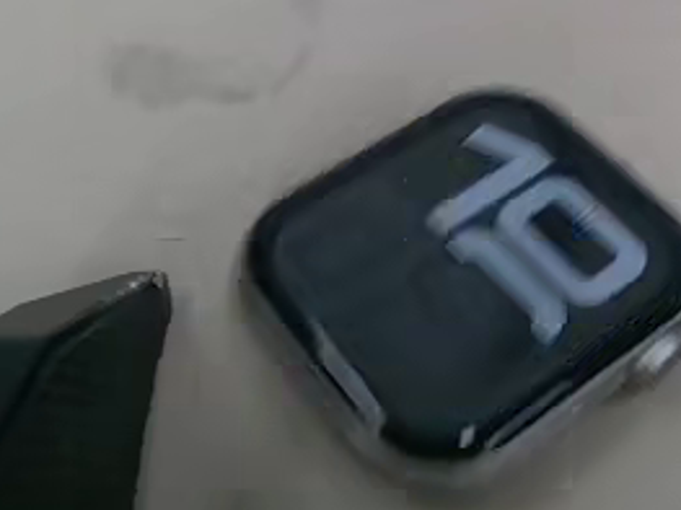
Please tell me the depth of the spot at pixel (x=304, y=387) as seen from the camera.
~9.9cm

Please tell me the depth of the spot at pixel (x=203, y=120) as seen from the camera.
~11.4cm

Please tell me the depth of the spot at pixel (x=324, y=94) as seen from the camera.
~11.5cm

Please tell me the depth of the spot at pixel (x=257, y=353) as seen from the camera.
~10.0cm

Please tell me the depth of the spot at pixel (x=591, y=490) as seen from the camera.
~9.2cm

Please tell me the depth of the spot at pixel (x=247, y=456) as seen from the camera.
~9.5cm

